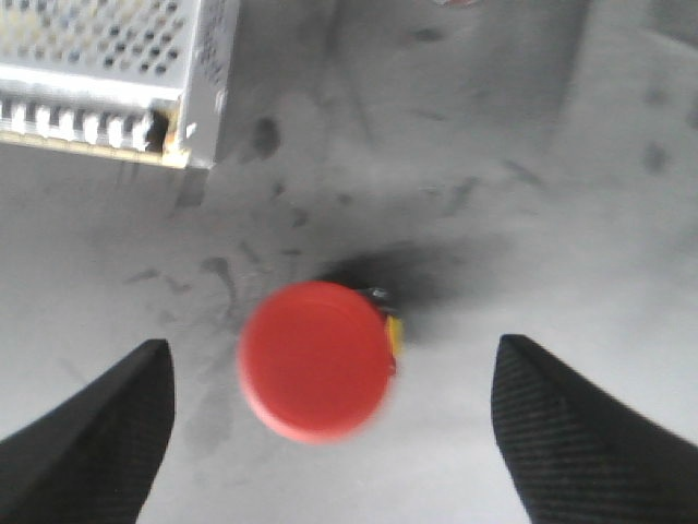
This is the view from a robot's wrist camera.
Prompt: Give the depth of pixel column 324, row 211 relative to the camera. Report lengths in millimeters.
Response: around 210 mm

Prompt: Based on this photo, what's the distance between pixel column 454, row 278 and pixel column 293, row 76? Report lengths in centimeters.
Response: around 10.2 cm

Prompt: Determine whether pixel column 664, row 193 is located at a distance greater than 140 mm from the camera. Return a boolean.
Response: true

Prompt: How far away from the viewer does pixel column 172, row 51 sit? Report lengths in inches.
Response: around 7.1 in

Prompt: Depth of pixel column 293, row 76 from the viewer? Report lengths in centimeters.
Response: around 21.6 cm

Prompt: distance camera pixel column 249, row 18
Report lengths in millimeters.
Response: around 219 mm

